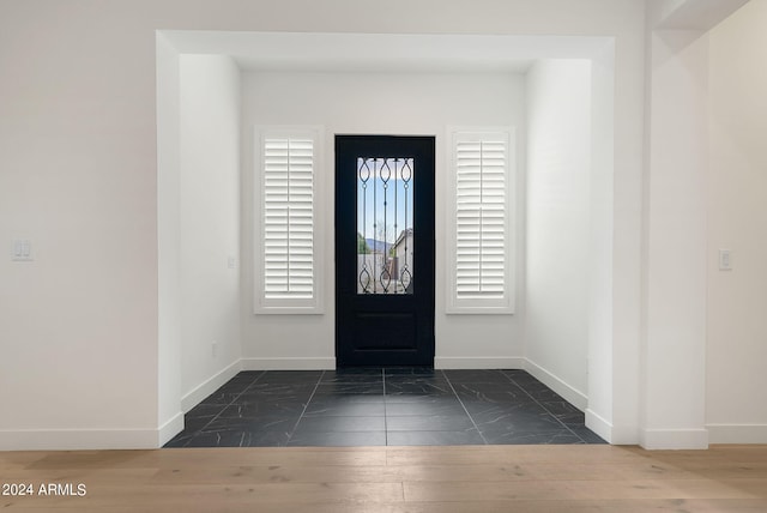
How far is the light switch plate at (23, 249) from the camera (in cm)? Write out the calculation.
Opposite edges: (10, 250), (32, 250)
True size ≈ 13.0 cm
Size in the image = 32 - 10 = 22 px
Focal length ≈ 490 px
Depth = focal length × true size / size in the image = 490 × 13.0 / 22 = 289.5 cm
